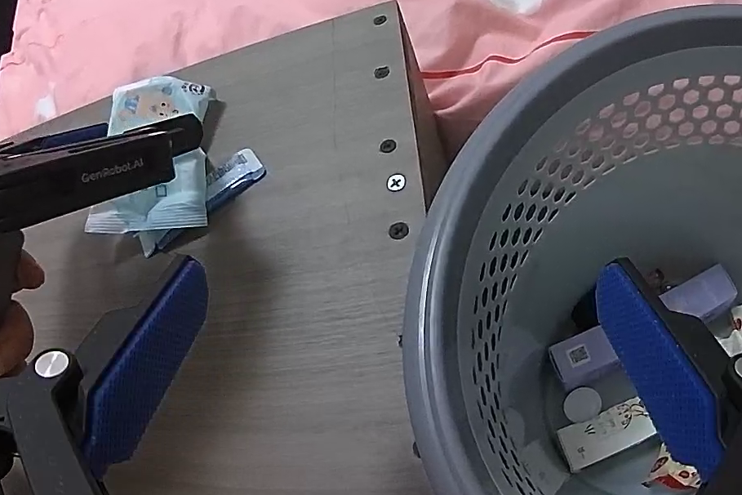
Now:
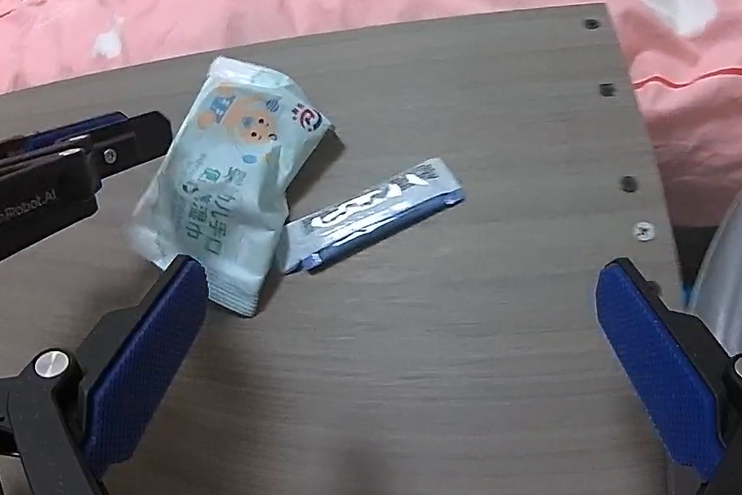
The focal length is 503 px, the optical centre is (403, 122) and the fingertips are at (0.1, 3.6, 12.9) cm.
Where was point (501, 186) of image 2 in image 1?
[293, 164]
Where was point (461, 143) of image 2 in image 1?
[266, 135]
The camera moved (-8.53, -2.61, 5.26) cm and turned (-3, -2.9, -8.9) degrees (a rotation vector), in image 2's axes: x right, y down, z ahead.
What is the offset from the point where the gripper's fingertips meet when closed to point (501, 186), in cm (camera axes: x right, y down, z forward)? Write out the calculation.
In image 1: (293, 164)
Lens distortion: small
Corrected for the turn = (293, 164) rotated by (3, 2.9, 8.9) degrees = (316, 122)
Disparity in x = 316 - 501 = -185 px
Pixels from centre = 316 - 403 = -87 px
Depth = (focal length * move right - pixels from centre * move ahead) / disparity = (503 * (-8.53) - (-87) * 5.26) / (-185) = (-4290.59 - (-457.62)) / (-185) = -3832.97 / (-185) = 20.7 cm
Right of the camera = (x - centre x) * depth / focal length = (501 - 403) * 20.7 / 503 = 4.0 cm
Down from the camera = (y - centre y) * depth / focal length = (186 - 122) * 20.7 / 503 = 2.6 cm
From the fingertips = (right, down, depth) - fingertips = (4.0, 2.6, 20.7) - (0.1, 3.6, 12.9) = (3.9, -1.0, 7.8) cm
Would closing now pinch that exact spot? no
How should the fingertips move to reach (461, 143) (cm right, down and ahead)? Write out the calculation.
In image 1: (266, 135)
Lens distortion: small
Corrected for the turn = (266, 135) rotated by (3, 2.9, 8.9) degrees = (294, 90)
Disparity in x = 294 - 461 = -167 px
Pixels from centre = 294 - 403 = -109 px
Depth = (focal length * move right - pixels from centre * move ahead) / disparity = (503 * (-8.53) - (-109) * 5.26) / (-167) = (-4290.59 - (-573.34)) / (-167) = -3717.25 / (-167) = 22.3 cm
Right of the camera = (x - centre x) * depth / focal length = (461 - 403) * 22.3 / 503 = 2.6 cm
Down from the camera = (y - centre y) * depth / focal length = (143 - 122) * 22.3 / 503 = 0.9 cm
From the fingertips = (right, down, depth) - fingertips = (2.6, 0.9, 22.3) - (0.1, 3.6, 12.9) = (2.5, -2.7, 9.4) cm
Would closing now pinch that exact spot? no
